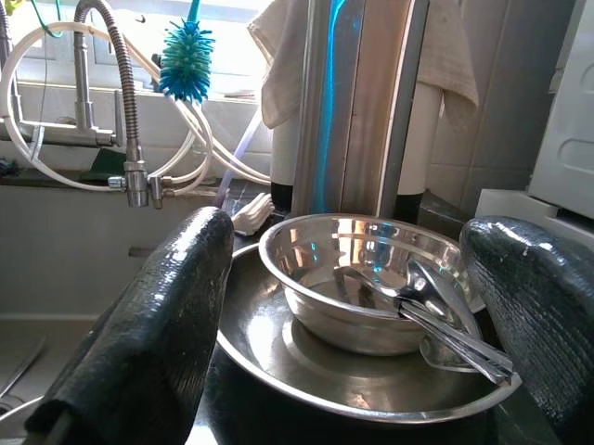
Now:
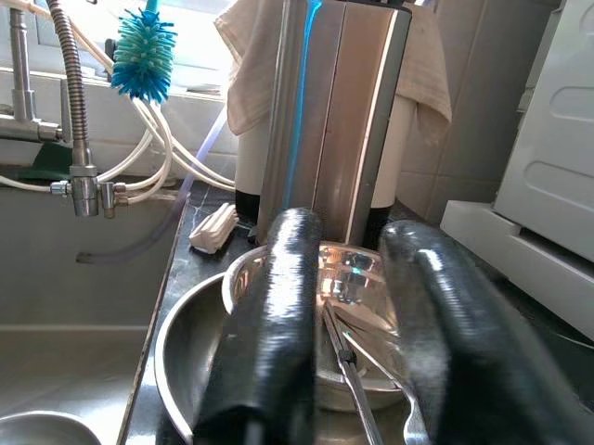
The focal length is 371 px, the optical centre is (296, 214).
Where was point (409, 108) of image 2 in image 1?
[435, 95]
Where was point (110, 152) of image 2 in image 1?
[157, 155]
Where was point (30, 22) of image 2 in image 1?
[89, 44]
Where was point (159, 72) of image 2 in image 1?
[199, 74]
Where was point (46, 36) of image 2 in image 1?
[102, 56]
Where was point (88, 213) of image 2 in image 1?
[139, 204]
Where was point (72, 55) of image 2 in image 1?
[126, 64]
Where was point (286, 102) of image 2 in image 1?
[314, 91]
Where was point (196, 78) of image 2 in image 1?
[232, 85]
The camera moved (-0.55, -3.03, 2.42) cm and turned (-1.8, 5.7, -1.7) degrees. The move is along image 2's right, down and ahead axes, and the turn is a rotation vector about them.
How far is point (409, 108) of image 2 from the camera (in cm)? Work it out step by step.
Match in image 1: (435, 95)
Lens distortion: small
With the camera's turn undone = (435, 95) rotated by (1.8, -5.7, 1.7) degrees = (399, 90)
Shift in y = 90 - 108 = -18 px
Pixels from centre = 90 - 214 = -124 px
Depth = (focal length · move down - pixels from centre · move ahead) / shift = (371 · (-3.03) - (-124) · 2.42) / (-18) = (-1124.13 - (-300.08)) / (-18) = -824.05 / (-18) = 45.8 cm
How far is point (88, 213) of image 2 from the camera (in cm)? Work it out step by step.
Match in image 1: (139, 204)
Lens distortion: small
With the camera's turn undone = (139, 204) rotated by (1.8, -5.7, 1.7) degrees = (94, 186)
Shift in y = 186 - 213 = -27 px
Pixels from centre = 186 - 214 = -28 px
Depth = (focal length · move down - pixels from centre · move ahead) / shift = (371 · (-3.03) - (-28) · 2.42) / (-27) = (-1124.13 - (-67.76)) / (-27) = -1056.37 / (-27) = 39.1 cm
